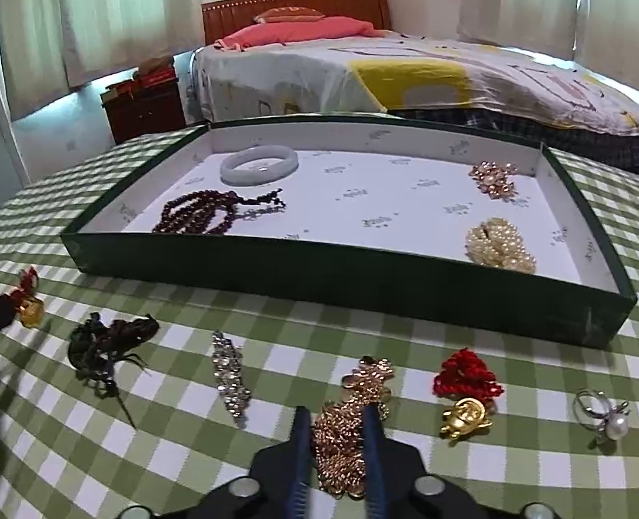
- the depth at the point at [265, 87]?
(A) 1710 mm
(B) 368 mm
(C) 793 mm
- C
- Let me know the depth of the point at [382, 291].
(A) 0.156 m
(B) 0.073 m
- A
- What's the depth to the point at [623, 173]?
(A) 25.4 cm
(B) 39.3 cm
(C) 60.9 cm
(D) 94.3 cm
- B
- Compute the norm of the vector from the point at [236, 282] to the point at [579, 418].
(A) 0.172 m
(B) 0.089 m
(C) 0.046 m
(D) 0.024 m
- A
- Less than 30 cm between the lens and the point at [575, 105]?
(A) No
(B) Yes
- A
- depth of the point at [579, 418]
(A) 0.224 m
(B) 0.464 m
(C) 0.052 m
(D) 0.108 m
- D
